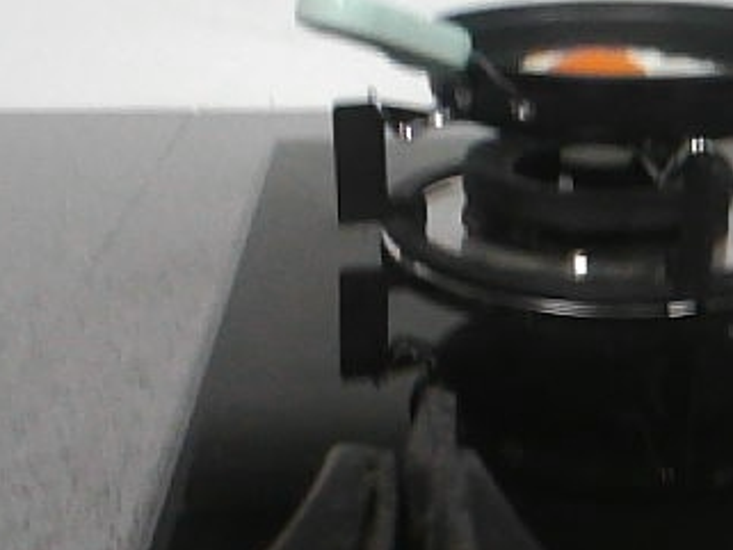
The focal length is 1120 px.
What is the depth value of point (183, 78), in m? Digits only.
0.718
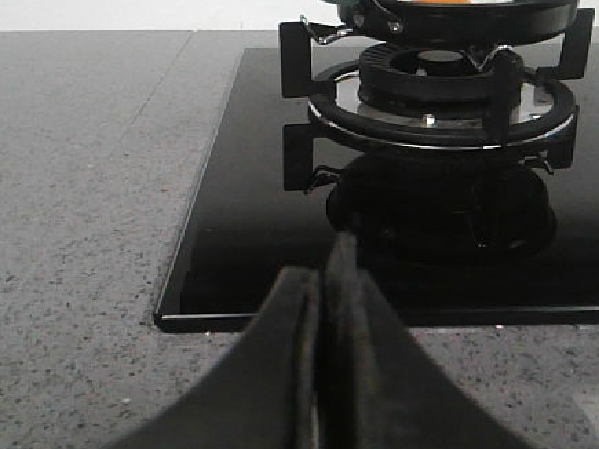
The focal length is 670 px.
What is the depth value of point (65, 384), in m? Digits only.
0.232
